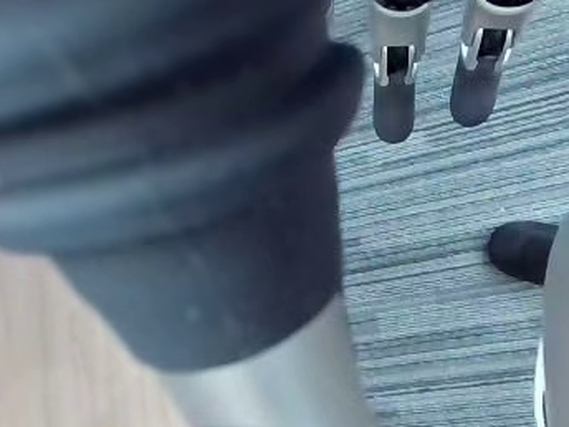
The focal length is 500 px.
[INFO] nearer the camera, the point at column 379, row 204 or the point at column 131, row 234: The point at column 131, row 234.
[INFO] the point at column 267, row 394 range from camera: 6.2 centimeters.
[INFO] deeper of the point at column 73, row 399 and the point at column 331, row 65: The point at column 73, row 399.
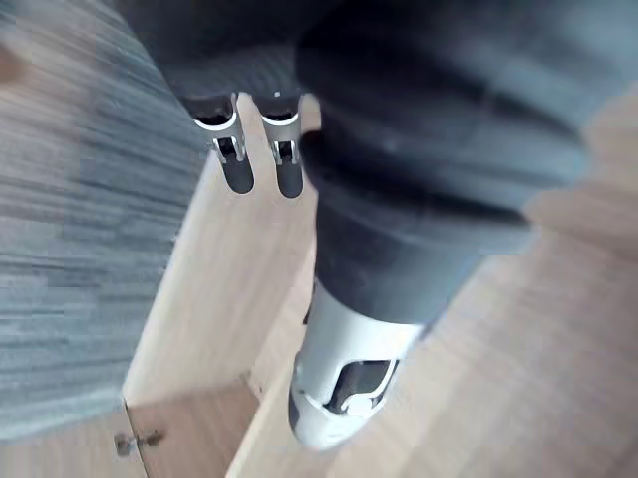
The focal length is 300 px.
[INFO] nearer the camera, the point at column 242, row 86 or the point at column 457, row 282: The point at column 242, row 86.
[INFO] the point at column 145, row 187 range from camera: 61.0 centimeters.
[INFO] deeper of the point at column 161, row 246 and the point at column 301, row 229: The point at column 301, row 229.
